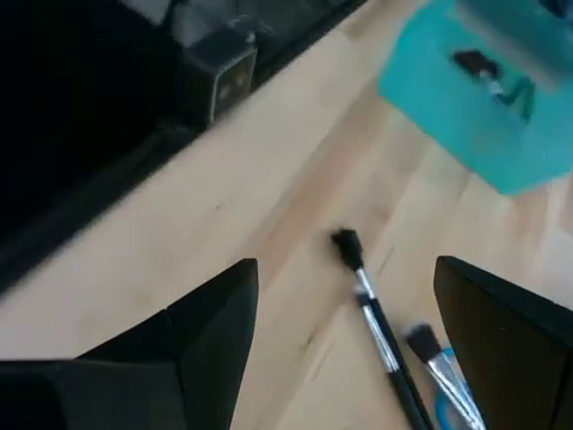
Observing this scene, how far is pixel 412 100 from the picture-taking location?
1.105 feet

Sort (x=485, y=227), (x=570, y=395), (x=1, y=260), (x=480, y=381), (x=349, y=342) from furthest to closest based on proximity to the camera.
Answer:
1. (x=485, y=227)
2. (x=349, y=342)
3. (x=1, y=260)
4. (x=480, y=381)
5. (x=570, y=395)

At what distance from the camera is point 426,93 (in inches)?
12.72

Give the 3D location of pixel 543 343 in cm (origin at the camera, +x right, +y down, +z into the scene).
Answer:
(4.6, 2.3, 6.6)

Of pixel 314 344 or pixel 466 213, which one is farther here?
pixel 466 213

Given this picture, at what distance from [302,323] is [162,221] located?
0.326 ft

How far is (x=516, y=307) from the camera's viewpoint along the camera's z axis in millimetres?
75

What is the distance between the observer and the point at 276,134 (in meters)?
0.29

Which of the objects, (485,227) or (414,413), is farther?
(485,227)

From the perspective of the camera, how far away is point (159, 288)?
213 mm

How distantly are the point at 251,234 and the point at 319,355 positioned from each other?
0.08 metres

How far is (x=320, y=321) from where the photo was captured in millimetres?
231

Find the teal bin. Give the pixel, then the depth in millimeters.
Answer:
(488,114), 301 millimeters

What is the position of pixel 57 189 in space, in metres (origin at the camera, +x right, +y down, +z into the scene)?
(-0.122, -0.014, 0.221)

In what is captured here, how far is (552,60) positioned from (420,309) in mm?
427

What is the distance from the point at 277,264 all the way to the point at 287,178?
2.54 inches

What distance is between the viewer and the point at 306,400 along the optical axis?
20.8cm

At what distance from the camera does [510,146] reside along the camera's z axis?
308mm
